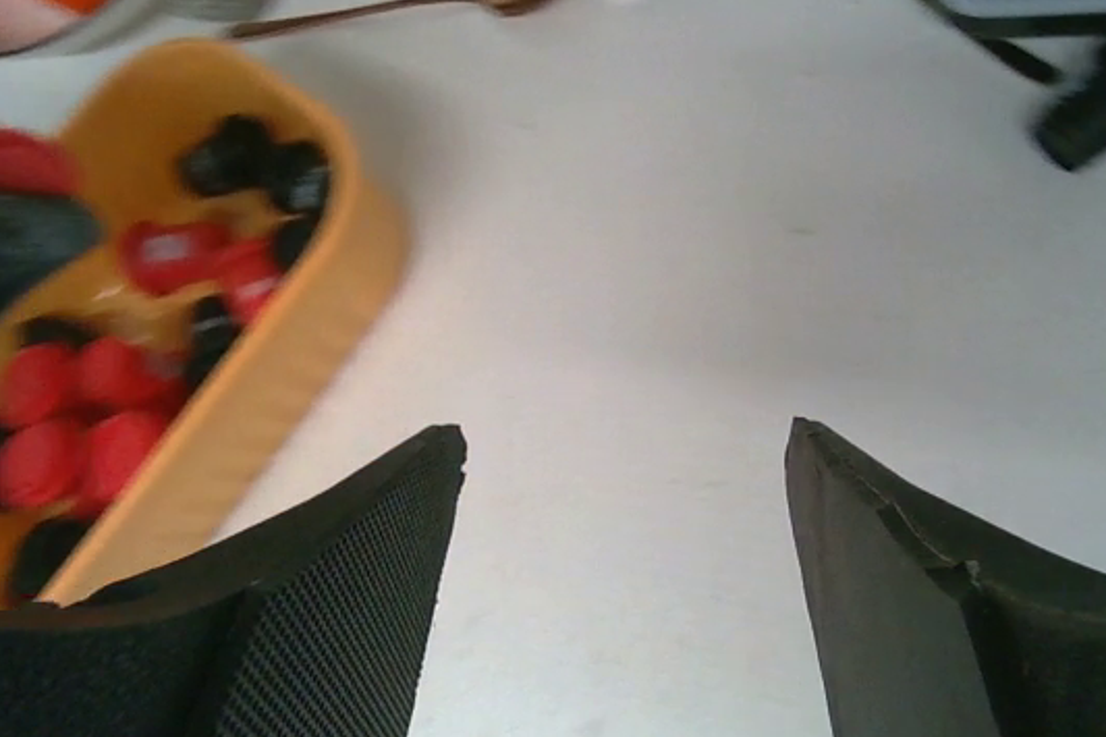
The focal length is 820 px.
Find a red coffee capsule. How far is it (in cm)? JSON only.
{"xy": [34, 380], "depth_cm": 33.9}
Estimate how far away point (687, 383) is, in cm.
31.2
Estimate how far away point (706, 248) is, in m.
0.327
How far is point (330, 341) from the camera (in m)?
0.332
